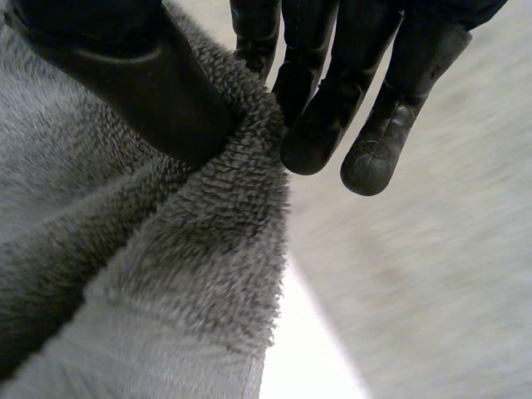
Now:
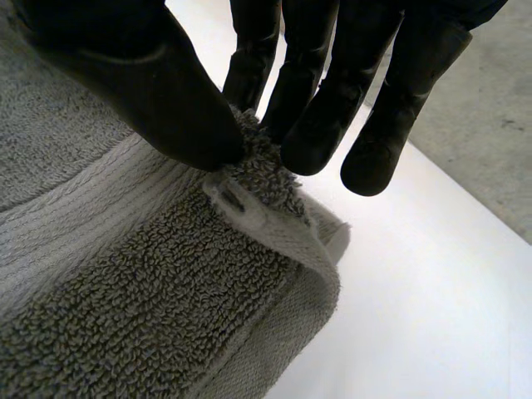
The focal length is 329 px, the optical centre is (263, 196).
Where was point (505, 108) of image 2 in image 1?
[371, 286]
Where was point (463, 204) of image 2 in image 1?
[322, 353]
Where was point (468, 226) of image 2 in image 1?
[317, 376]
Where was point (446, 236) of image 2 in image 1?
[294, 387]
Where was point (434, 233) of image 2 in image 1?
[283, 383]
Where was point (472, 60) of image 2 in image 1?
[357, 241]
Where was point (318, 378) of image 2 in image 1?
out of view
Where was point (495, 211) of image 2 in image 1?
[347, 362]
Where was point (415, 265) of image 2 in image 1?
out of view
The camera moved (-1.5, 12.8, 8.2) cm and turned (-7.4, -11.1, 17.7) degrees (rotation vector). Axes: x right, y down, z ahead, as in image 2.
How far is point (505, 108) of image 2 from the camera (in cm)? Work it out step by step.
Same point in image 1: (371, 286)
Lens distortion: small
Corrected for the turn = (371, 286) rotated by (7.4, 11.1, -17.7) degrees = (461, 199)
Disparity in y = 199 − 108 = 91 px
Pixels from centre = 199 − 196 = 3 px
Depth = (focal length × move down − pixels from centre × move ahead) ÷ disparity = (329 × 12.8 − 3 × 8.2) ÷ 91 = (4211.2 − 24.6) ÷ 91 = 4186.6 ÷ 91 = 46.0 cm
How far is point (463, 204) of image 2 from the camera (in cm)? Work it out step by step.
Same point in image 1: (322, 353)
Lens distortion: small
Corrected for the turn = (322, 353) rotated by (7.4, 11.1, -17.7) degrees = (426, 278)
Disparity in y = 278 − 204 = 74 px
Pixels from centre = 278 − 196 = 82 px
Depth = (focal length × move down − pixels from centre × move ahead) ÷ disparity = (329 × 12.8 − 82 × 8.2) ÷ 74 = (4211.2 − 672.4) ÷ 74 = 3538.8 ÷ 74 = 47.8 cm
